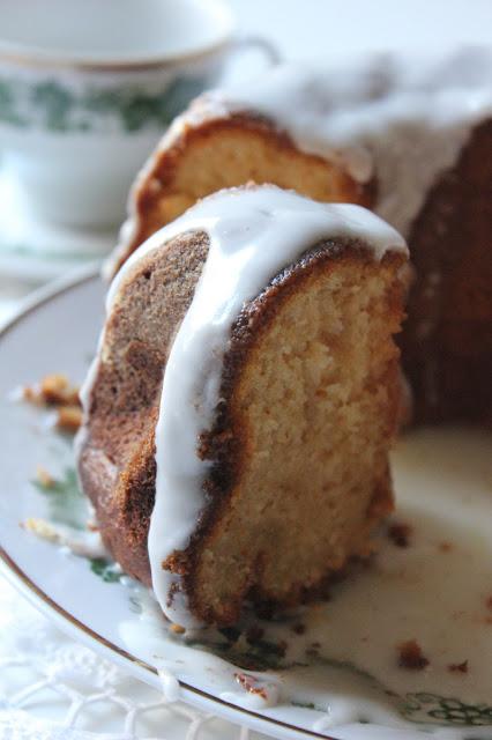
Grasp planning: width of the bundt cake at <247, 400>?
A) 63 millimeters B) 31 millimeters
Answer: A
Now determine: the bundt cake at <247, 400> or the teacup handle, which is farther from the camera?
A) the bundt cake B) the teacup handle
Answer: B
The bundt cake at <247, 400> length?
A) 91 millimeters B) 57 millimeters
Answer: A
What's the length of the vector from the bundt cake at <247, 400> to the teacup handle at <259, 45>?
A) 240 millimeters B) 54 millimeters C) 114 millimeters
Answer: A
